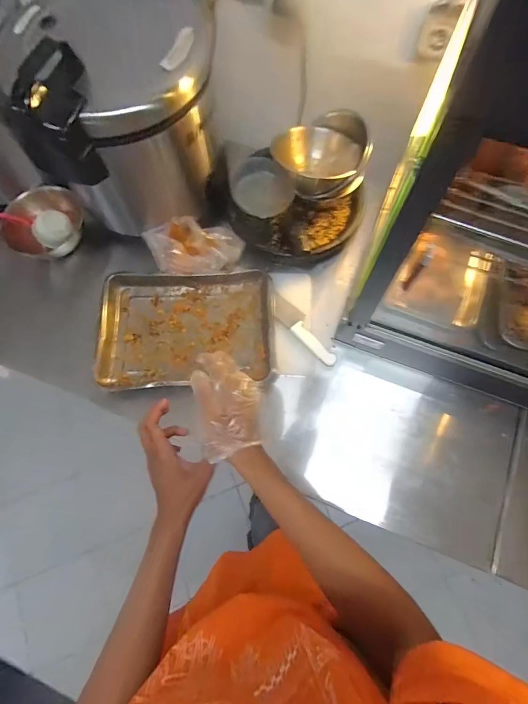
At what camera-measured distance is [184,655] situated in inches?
14.59

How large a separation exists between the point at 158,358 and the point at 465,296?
0.644m

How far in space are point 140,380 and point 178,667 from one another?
0.522m

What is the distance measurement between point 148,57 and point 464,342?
3.023 ft

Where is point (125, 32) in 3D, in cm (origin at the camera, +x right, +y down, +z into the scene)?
(-29.4, -67.7, 75.3)

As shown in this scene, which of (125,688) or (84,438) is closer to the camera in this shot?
(125,688)

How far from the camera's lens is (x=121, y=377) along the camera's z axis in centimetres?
78.4

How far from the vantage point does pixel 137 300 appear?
2.811 feet

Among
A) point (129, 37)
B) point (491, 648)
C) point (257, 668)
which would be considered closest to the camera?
point (257, 668)

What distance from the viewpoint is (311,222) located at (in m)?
0.900

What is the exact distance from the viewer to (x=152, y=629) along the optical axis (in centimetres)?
40.3

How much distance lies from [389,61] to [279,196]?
36.0 centimetres

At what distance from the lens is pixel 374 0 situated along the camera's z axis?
0.736 m

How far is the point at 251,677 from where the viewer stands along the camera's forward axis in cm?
32.1

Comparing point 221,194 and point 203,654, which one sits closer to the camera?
point 203,654

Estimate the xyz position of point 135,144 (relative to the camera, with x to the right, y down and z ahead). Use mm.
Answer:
(-245, -396, 677)

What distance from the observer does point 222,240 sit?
80.0 centimetres

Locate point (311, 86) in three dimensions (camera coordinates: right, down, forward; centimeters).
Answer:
(11.8, -66.2, 88.5)

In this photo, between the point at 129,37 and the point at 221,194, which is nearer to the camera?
the point at 129,37

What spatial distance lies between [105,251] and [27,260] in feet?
0.842

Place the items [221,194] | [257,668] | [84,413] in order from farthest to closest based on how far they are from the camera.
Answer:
[84,413], [221,194], [257,668]

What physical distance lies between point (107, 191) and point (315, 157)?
0.480 metres

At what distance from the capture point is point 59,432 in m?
1.331
